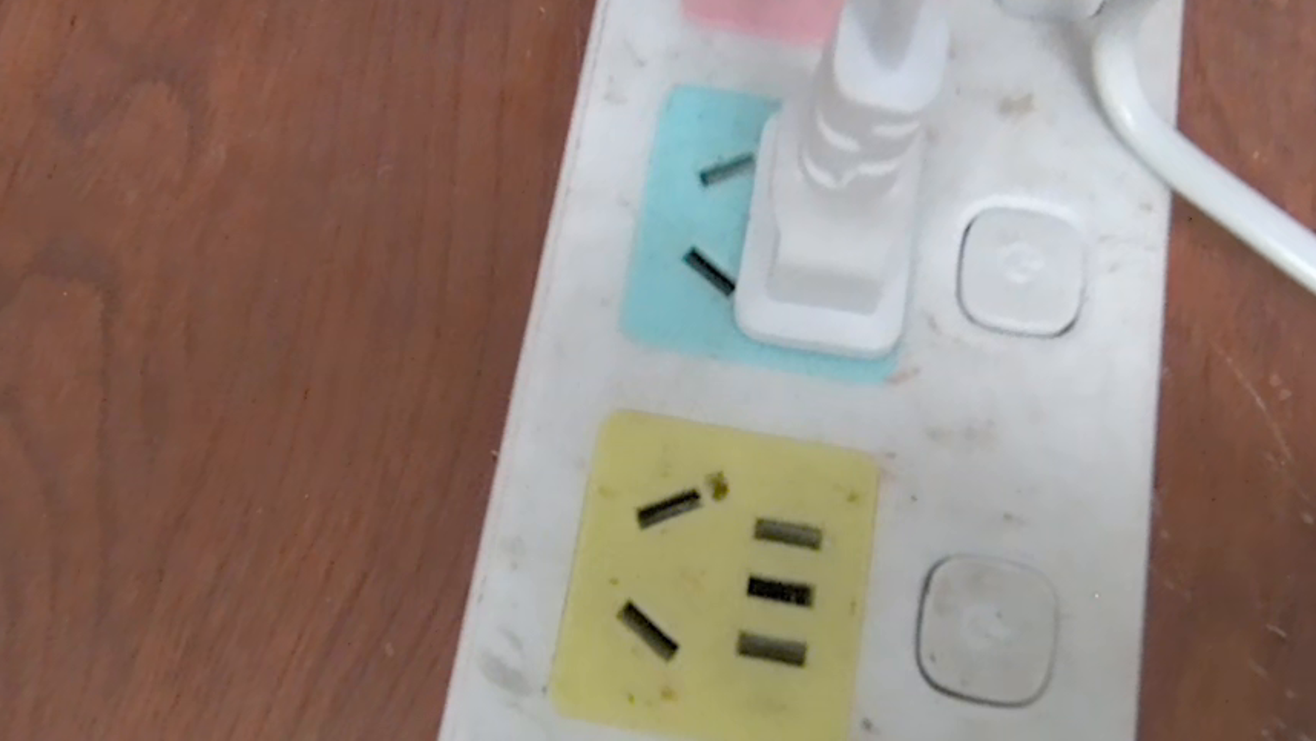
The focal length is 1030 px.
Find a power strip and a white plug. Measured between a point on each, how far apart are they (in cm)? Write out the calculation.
Power strip: at (804, 631), depth ≈ 11.8 cm
White plug: at (824, 266), depth ≈ 11.9 cm
Difference in the image plane ≈ 3.9 cm
Depth difference = 11.9 - 11.8 = 0.1 cm
Straight-line distance = √(difference in the image plane² + depth difference²) = √(3.9² + 0.1²) = 3.9 cm
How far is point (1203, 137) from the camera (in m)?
0.16
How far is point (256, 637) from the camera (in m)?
0.15
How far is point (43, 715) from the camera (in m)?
0.14
